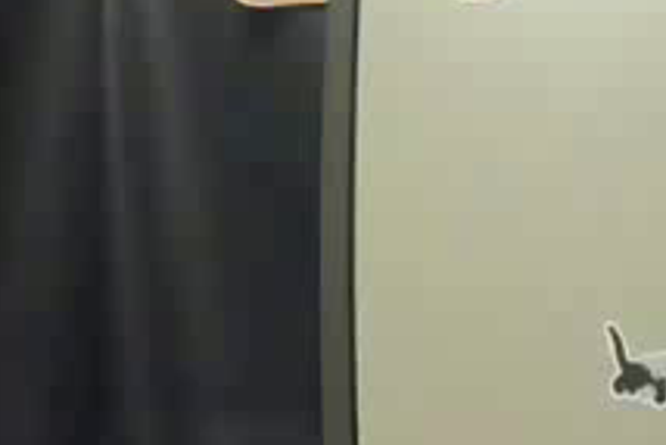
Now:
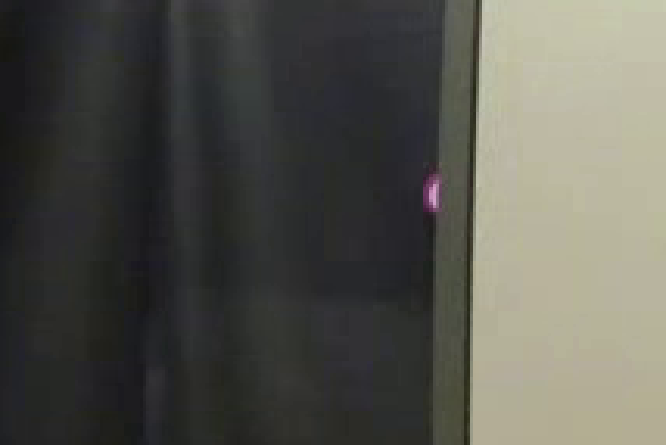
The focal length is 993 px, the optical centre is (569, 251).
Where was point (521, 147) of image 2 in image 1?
[397, 319]
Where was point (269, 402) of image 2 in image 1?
out of view
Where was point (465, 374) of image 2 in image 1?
out of view
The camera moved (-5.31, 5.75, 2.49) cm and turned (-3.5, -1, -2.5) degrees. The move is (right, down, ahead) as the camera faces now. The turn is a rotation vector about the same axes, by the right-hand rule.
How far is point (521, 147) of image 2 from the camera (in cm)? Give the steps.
Match in image 1: (397, 319)
Lens distortion: too large to triangulate
Depth by eye: about 44.5 cm
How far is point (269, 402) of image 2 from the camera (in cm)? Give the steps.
Match in image 1: out of view, so can't triangulate
Depth by eye: about 95.5 cm
